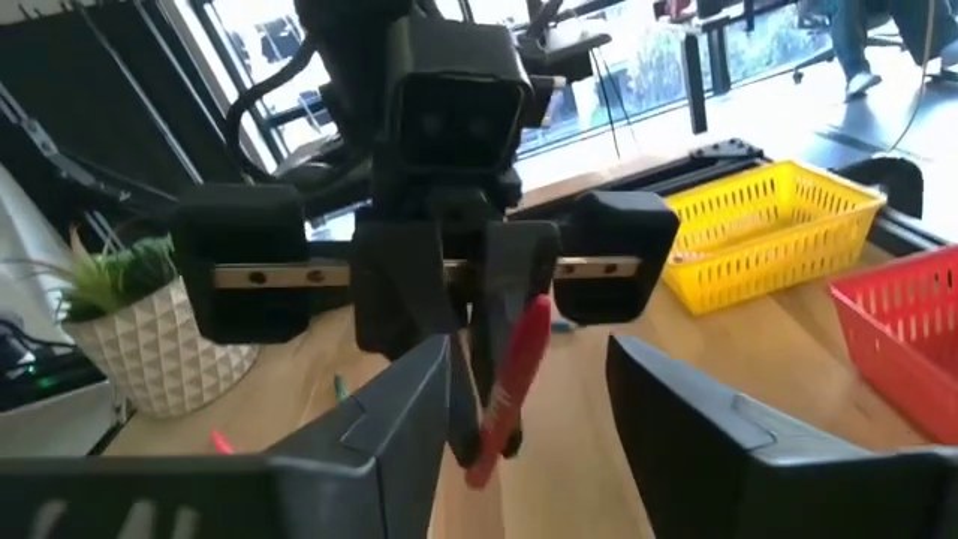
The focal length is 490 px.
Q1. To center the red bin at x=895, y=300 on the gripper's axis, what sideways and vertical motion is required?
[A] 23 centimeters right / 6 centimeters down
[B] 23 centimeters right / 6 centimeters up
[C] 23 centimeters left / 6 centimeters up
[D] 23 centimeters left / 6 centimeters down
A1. A

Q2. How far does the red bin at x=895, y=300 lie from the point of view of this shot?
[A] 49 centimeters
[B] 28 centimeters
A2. B

